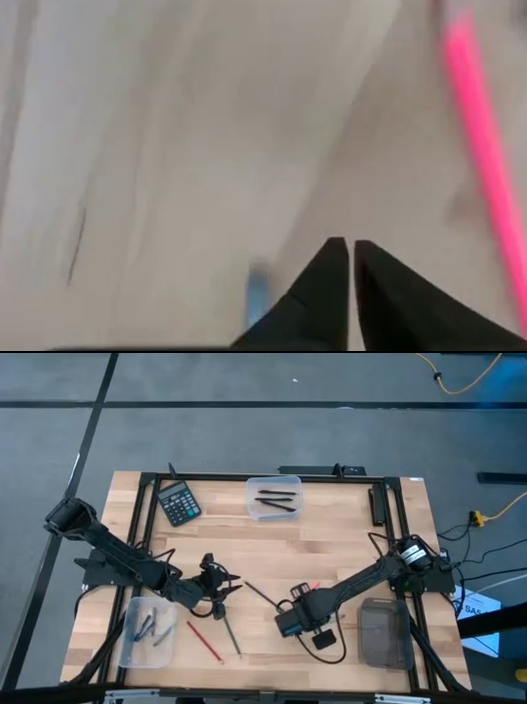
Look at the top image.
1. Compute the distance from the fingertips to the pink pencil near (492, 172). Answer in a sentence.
The pink pencil near (492, 172) lies roughly 0.061 m from the fingertips.
